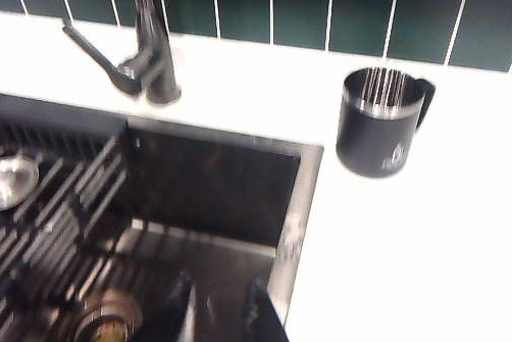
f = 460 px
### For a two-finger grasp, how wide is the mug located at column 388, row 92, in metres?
The mug located at column 388, row 92: about 0.080 m.

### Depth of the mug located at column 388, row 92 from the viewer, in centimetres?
Looks like 52.3 cm.

